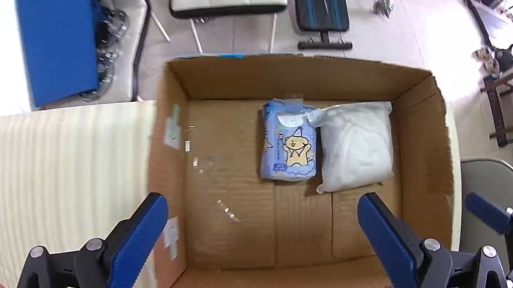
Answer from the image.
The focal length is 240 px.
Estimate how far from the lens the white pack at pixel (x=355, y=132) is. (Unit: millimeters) 281 millimeters.
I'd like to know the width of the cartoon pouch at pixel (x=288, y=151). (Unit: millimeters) 68 millimeters.
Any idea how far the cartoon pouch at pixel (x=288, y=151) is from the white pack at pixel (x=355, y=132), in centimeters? 8.8 centimeters.
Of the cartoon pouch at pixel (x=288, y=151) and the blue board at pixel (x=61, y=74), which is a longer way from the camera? The blue board.
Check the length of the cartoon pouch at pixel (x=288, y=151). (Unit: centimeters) 10.1 centimeters.
